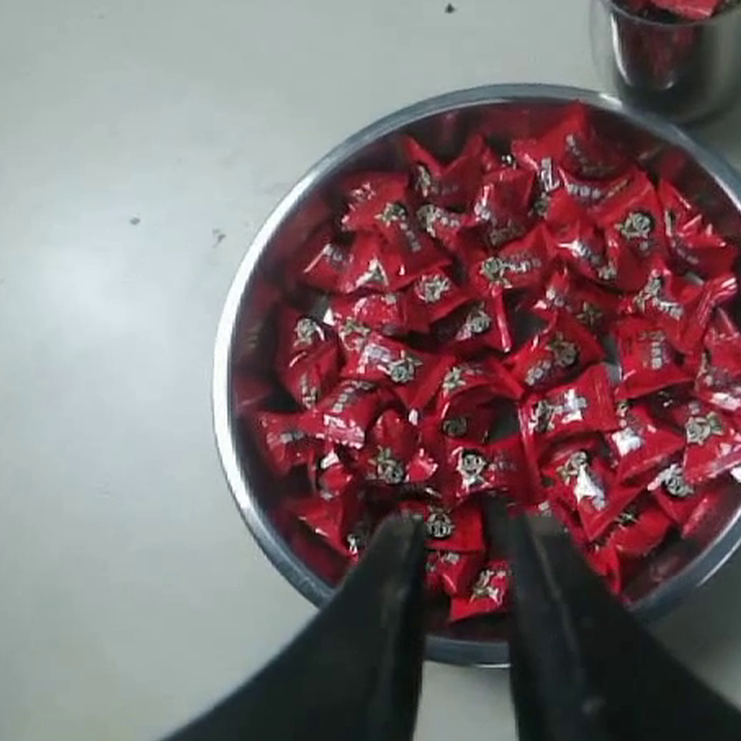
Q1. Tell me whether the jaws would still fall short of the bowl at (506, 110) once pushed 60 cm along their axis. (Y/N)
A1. N

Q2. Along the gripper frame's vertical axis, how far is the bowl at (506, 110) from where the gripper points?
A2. up by 51 mm

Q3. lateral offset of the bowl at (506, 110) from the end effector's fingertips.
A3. right by 18 mm

